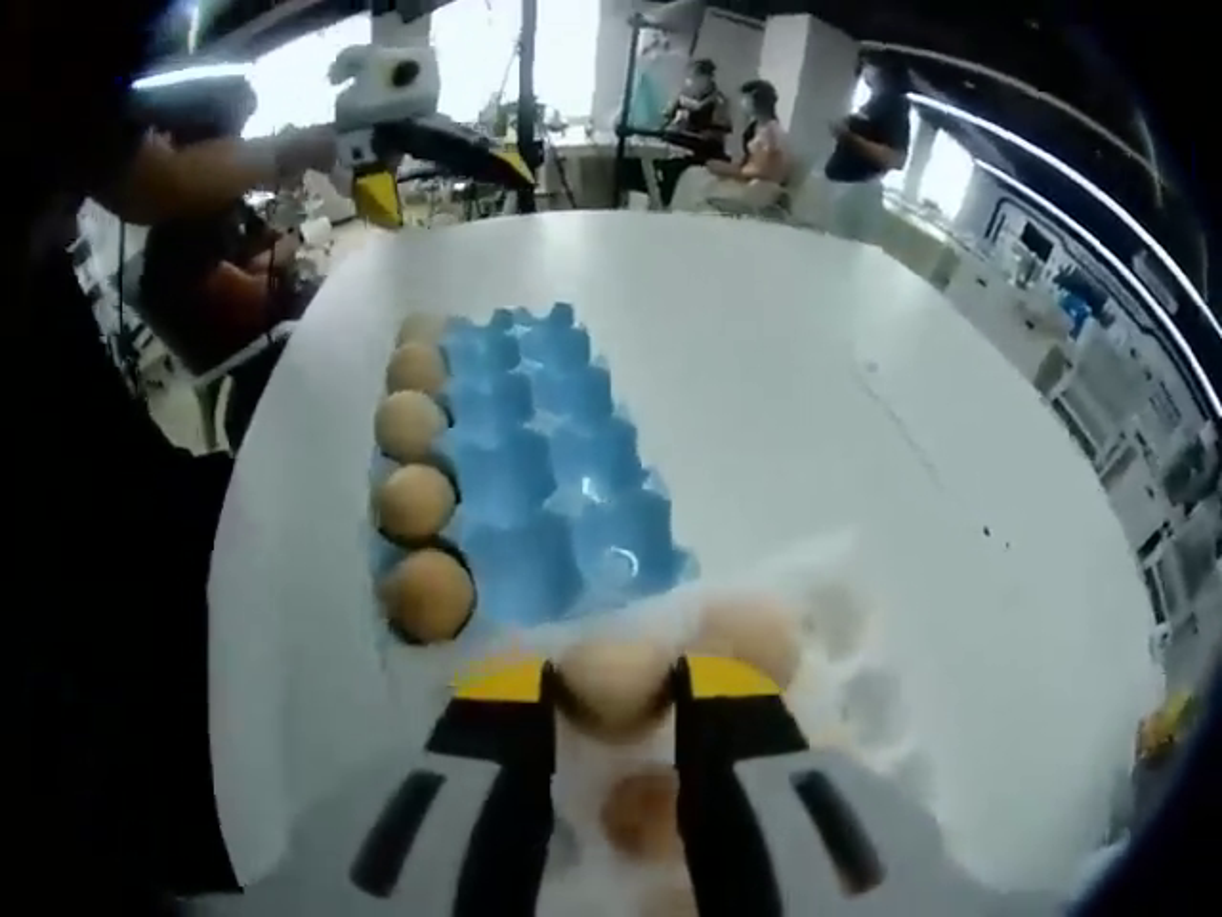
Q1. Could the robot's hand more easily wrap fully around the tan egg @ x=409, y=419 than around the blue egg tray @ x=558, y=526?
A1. Yes

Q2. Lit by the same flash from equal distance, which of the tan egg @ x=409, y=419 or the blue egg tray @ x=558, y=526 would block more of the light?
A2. The blue egg tray

